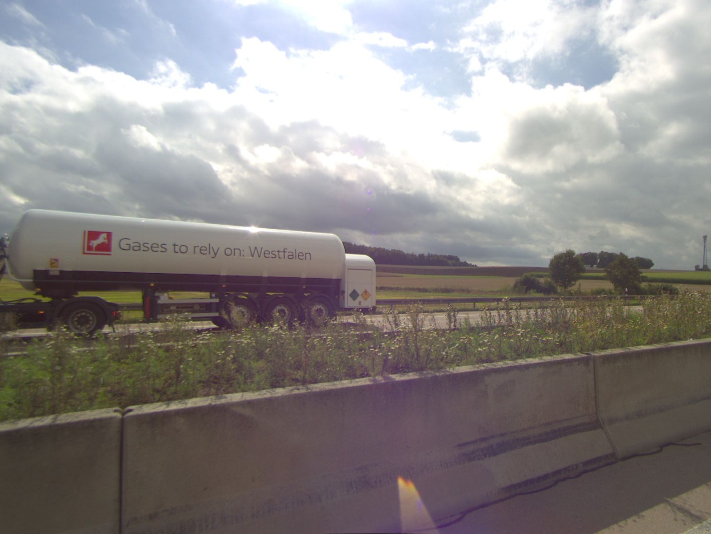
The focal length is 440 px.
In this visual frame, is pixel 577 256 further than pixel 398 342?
Yes

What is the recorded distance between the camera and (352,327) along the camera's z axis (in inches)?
194

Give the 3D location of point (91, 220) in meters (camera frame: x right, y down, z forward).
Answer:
(-7.32, -1.25, 12.62)

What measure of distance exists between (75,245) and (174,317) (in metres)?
11.8

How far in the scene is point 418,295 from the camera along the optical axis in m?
24.7

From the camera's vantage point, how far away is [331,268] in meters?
15.5

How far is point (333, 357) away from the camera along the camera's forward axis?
288 cm

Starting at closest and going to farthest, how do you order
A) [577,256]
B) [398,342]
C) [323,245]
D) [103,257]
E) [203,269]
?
[398,342], [103,257], [203,269], [323,245], [577,256]

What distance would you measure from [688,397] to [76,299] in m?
13.2

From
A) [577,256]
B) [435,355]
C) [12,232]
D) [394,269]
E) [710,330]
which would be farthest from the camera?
[577,256]

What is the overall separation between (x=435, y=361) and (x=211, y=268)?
1180cm

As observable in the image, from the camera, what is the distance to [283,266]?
14.7 metres

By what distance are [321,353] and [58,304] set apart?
36.3 feet

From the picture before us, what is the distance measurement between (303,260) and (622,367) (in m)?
11.9

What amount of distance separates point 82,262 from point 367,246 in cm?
905

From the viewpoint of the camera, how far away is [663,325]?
15.5 feet

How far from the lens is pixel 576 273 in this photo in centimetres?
7029

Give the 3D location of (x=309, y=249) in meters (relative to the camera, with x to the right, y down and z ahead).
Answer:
(-1.54, -0.57, 15.02)

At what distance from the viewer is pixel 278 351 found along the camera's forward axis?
3340mm

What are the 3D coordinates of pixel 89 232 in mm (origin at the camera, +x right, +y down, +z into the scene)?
(-7246, -918, 12365)

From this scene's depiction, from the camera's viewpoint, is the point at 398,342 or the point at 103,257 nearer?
the point at 398,342

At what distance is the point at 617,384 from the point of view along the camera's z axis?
12.5ft

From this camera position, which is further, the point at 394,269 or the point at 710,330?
the point at 394,269
